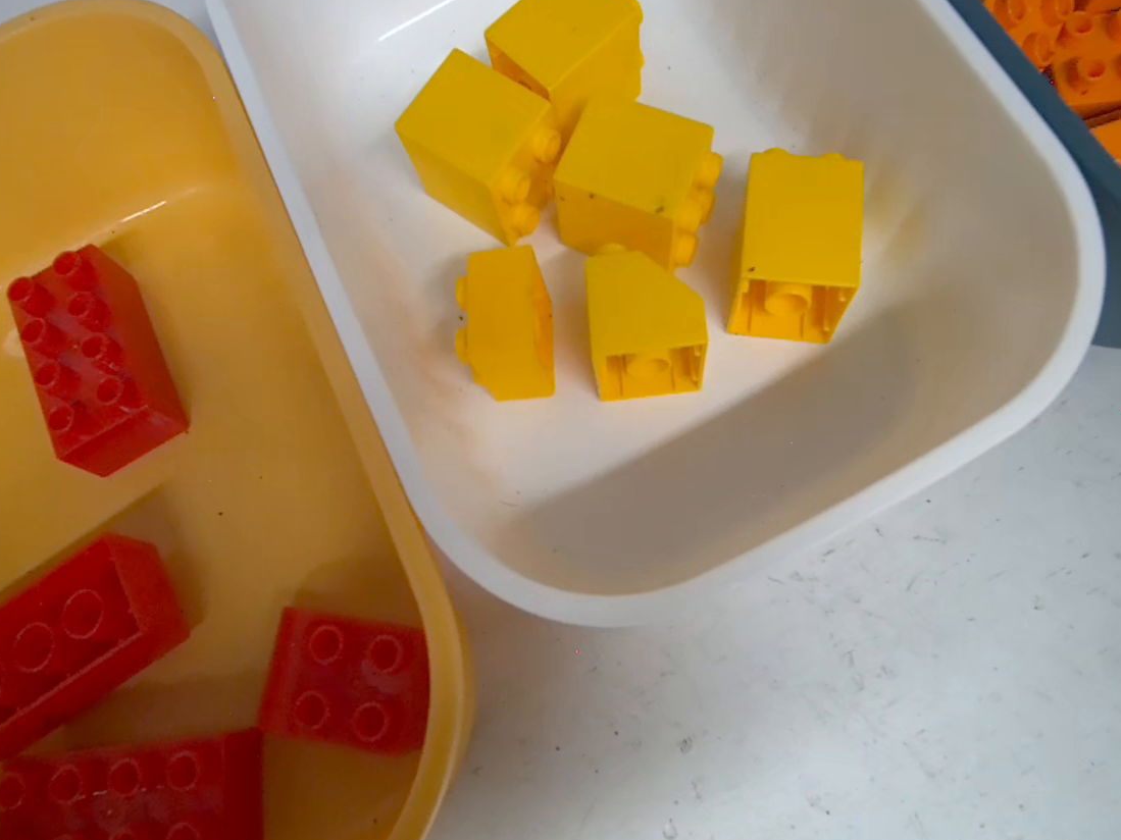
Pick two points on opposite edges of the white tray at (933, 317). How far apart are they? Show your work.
Actual span ≈ 16.2 cm
Edge pixels: (328, 304), (970, 30)
Apparent span = √((970 − 328)² + (304 − 30)²) = 698 px
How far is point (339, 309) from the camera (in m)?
0.159
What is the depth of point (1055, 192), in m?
0.151
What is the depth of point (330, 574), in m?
0.209
